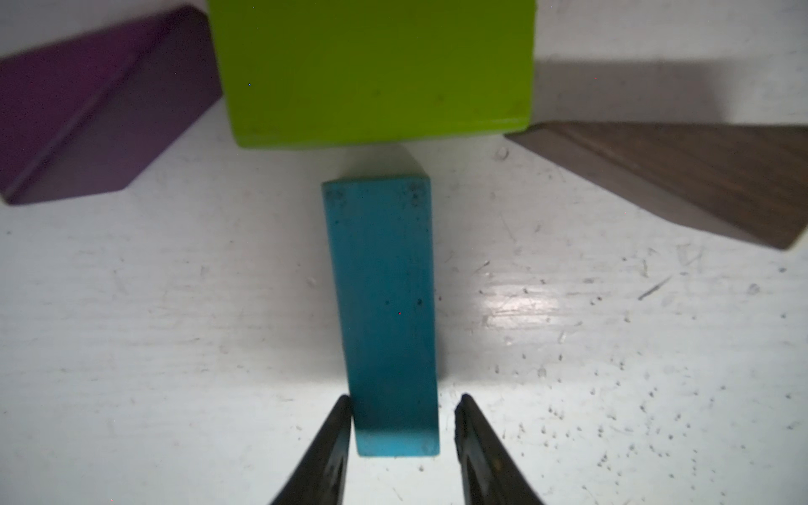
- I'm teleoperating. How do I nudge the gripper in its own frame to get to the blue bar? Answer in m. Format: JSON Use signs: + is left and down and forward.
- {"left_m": 0.005, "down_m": -0.042, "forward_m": 0.006}
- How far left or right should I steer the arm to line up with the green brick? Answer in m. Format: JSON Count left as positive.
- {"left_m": 0.006}
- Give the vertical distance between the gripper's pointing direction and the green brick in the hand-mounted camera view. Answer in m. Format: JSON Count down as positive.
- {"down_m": -0.092}
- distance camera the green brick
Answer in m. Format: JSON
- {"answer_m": 0.054}
